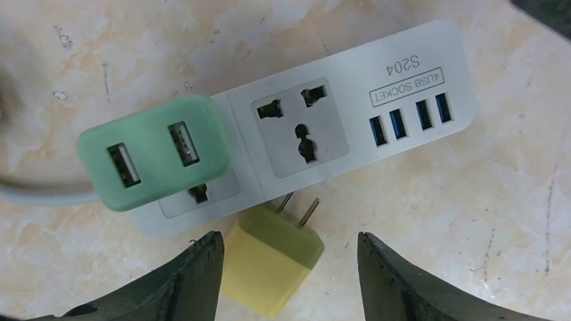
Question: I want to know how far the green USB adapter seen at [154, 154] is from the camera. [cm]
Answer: 10.3

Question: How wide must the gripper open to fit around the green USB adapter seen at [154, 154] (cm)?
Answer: 2.5

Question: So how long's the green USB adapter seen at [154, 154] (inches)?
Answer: 1.5

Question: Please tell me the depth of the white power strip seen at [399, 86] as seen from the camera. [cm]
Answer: 15.4

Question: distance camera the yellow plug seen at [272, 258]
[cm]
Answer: 16.5

